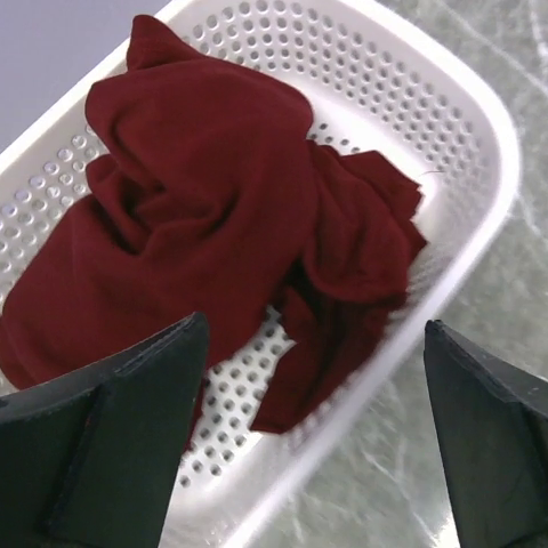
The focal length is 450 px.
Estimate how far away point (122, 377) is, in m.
0.093
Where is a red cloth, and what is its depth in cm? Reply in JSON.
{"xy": [217, 214], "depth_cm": 21.4}
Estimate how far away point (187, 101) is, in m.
0.224
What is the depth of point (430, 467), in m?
0.289
